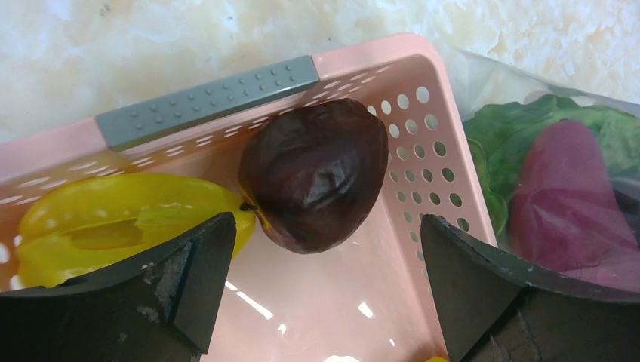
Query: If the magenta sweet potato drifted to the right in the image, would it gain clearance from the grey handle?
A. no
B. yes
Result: B
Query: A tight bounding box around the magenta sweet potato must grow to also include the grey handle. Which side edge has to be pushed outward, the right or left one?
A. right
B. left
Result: B
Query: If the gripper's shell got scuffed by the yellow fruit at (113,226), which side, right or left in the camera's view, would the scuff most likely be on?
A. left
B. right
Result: A
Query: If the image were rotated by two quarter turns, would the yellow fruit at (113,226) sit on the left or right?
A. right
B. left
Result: A
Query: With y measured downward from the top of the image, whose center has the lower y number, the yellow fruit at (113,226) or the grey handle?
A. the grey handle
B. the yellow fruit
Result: A
